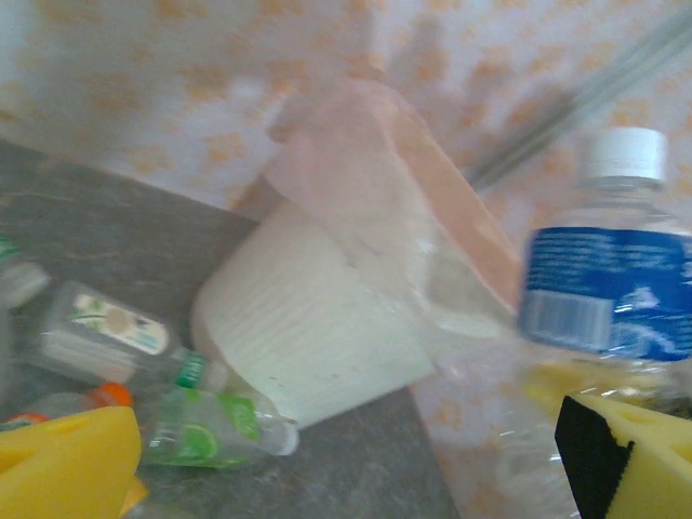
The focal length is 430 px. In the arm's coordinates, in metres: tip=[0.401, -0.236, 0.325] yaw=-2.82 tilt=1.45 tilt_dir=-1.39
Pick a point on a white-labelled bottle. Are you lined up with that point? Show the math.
White-labelled bottle: pixel (97, 340)
Where the gripper would land if it went straight down: below the image
Offset right in the image: about -0.015 m
Offset up in the image: about 0.170 m
Image right, in the arm's axes = (cos(yaw), sin(yaw)) = (cos(-2.82), sin(-2.82)) = (-0.949, -0.316)
Image up, in the arm's axes = (-sin(yaw), cos(yaw)) = (0.316, -0.949)
Move = offset right * image right + offset up * image up = -0.015 * (-0.949, -0.316) + 0.170 * (0.316, -0.949) = (0.068, -0.157) m
Goal = tip + move = (0.401, -0.236) + (0.068, -0.157) = (0.469, -0.393) m
Length of the move = sqrt(0.068^2 + (-0.157)^2) = 0.171 m
Lined up (within 0.02 m)? 0.171 >= 0.02, so no
